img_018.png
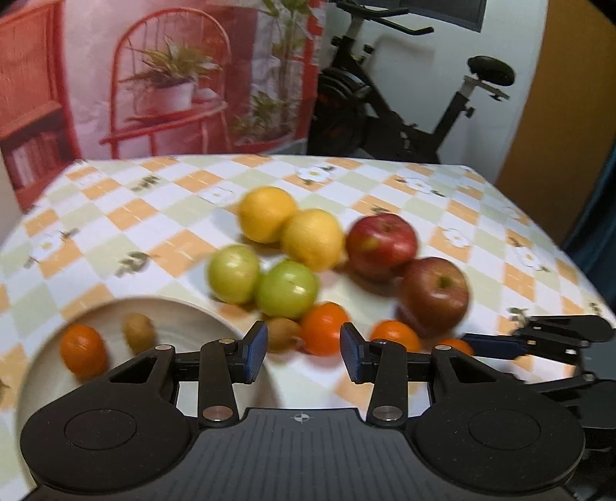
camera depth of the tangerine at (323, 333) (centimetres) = 19.4
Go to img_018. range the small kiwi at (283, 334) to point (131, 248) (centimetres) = 19.5
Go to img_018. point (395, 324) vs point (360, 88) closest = point (395, 324)
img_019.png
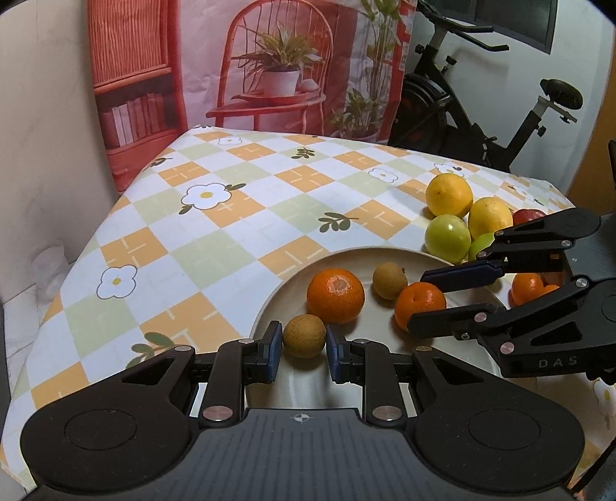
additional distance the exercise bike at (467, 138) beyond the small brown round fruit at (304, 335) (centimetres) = 95.1
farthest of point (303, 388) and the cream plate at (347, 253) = cream plate at (347, 253)
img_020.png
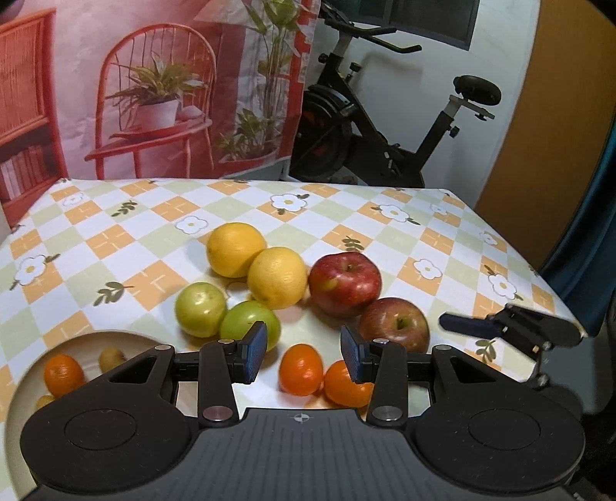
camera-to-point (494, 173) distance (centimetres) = 71.7
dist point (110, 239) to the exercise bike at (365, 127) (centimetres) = 118.7
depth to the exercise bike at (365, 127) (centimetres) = 119.7
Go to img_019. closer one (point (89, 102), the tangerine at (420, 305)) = tangerine at (420, 305)
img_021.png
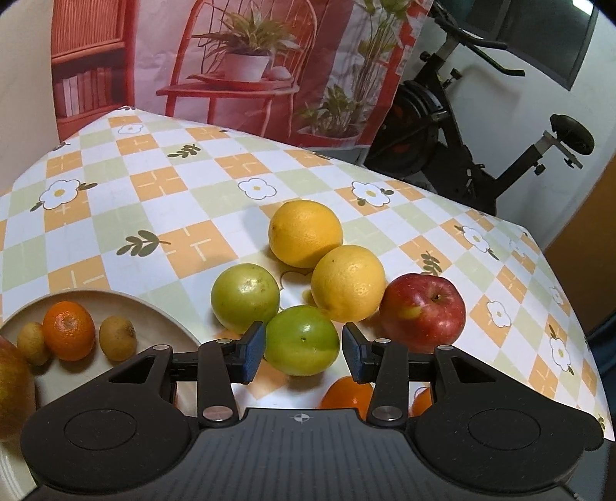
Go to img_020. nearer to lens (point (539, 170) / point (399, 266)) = point (399, 266)
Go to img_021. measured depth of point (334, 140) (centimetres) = 111.2
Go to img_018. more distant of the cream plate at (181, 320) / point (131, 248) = point (131, 248)
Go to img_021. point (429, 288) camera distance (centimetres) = 19.7
